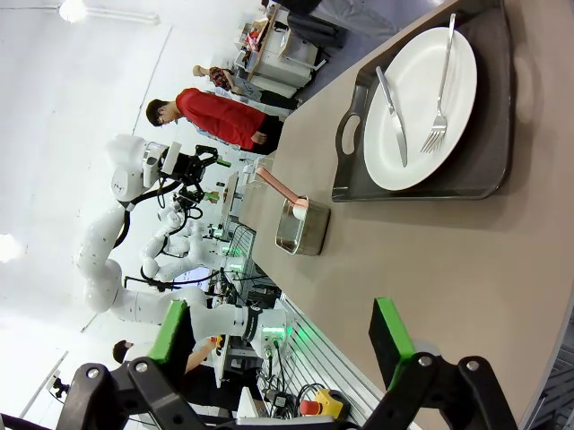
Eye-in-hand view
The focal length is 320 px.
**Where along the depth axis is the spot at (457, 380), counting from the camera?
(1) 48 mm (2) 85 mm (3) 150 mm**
(2)

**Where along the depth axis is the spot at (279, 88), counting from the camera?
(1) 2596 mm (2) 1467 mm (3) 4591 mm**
(3)

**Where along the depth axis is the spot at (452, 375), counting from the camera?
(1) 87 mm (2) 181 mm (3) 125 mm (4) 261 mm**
(1)

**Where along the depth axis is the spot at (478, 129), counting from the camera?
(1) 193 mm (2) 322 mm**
(2)

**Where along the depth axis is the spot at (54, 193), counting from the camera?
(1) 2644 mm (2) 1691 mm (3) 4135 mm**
(3)

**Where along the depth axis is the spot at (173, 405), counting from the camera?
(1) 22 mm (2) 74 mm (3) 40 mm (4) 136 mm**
(2)

